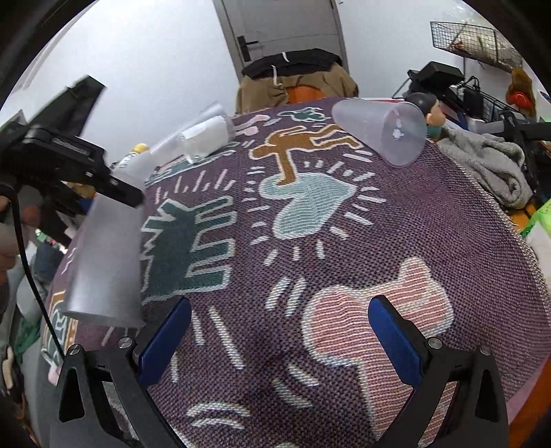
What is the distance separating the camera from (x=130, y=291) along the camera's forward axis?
14.3cm

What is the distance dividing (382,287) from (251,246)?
0.121m

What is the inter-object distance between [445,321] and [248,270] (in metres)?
0.167

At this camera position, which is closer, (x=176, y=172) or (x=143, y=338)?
(x=143, y=338)

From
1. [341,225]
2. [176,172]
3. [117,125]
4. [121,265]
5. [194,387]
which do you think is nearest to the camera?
[194,387]

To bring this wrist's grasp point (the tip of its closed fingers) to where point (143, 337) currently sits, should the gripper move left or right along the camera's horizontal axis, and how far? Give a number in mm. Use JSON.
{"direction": "left", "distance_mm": 57}

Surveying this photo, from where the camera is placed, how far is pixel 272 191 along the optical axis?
24.9 centimetres

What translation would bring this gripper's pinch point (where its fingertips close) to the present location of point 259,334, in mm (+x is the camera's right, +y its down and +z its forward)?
(-15, 34, 14)

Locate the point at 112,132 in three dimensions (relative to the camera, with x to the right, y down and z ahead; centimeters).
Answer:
(-162.6, -102.3, 141.3)

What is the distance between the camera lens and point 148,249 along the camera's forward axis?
0.234m

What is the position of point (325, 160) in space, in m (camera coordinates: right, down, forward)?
(0.063, -0.103, 0.268)

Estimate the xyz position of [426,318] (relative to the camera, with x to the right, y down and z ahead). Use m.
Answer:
(0.105, 0.058, 0.117)

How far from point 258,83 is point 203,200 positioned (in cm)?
89.7

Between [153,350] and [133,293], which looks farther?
[133,293]

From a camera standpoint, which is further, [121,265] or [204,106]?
[204,106]

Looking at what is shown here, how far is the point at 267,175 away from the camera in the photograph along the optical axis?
0.900 ft

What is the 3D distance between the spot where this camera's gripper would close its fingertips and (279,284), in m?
0.037

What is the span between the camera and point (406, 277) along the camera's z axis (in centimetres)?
14.1

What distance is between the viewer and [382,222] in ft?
0.588

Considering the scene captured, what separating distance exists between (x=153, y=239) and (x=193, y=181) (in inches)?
4.82

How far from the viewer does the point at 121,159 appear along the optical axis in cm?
165.0

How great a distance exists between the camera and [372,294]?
0.142 metres

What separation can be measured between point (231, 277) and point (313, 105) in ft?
1.604

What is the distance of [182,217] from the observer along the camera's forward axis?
0.849 ft

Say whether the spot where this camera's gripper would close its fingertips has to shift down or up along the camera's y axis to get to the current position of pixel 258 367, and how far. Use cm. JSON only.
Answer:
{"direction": "down", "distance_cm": 5.3}

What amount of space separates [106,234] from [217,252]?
0.365 feet

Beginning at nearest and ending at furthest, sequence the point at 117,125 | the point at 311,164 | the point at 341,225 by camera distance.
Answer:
1. the point at 341,225
2. the point at 311,164
3. the point at 117,125
